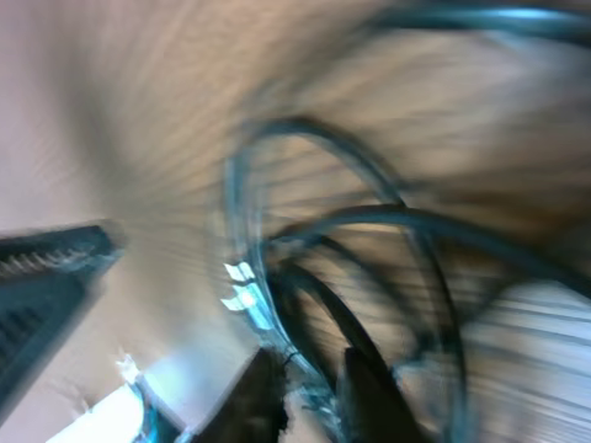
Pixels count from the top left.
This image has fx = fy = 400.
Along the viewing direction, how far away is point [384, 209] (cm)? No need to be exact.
~9 centimetres.
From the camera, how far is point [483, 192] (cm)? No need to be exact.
~7 centimetres.
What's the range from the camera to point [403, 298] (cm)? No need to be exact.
~10 centimetres.
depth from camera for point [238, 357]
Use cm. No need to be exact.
~23 centimetres.
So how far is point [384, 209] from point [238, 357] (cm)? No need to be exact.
~16 centimetres.
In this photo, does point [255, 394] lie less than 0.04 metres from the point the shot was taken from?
No.
